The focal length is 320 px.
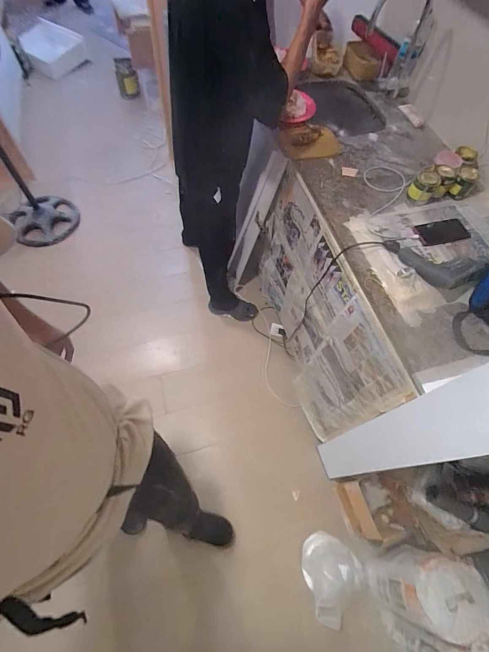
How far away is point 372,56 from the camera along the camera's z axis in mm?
1408

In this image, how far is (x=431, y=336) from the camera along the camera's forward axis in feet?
2.717

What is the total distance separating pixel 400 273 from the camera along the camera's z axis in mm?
856

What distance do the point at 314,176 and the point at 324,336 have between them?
0.589 m

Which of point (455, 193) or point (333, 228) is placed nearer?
point (333, 228)

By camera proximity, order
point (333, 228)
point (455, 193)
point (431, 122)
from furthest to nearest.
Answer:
point (431, 122) → point (455, 193) → point (333, 228)

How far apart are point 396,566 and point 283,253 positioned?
1.363m

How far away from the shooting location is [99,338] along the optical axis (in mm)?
1717

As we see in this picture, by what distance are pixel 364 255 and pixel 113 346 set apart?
1.354 metres

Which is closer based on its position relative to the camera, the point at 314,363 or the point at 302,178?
the point at 302,178

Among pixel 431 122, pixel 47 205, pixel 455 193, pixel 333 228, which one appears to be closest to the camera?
pixel 333 228

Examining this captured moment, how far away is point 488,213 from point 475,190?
0.157 meters

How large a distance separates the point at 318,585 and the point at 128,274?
1808 millimetres

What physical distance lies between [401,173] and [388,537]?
4.646 ft

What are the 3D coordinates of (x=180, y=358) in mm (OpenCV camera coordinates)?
(-353, 178, 1768)

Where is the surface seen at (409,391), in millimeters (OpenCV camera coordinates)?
(428, 170, 829)

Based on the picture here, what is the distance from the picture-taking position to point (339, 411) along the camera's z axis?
130.7cm

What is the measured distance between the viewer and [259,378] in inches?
68.24

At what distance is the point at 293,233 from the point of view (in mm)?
1334

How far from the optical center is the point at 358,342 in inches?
40.20

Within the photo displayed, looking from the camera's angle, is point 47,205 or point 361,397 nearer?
point 361,397

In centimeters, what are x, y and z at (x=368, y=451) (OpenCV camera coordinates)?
(40.4, 40.8, 104.0)

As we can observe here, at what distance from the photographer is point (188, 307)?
1.881 meters
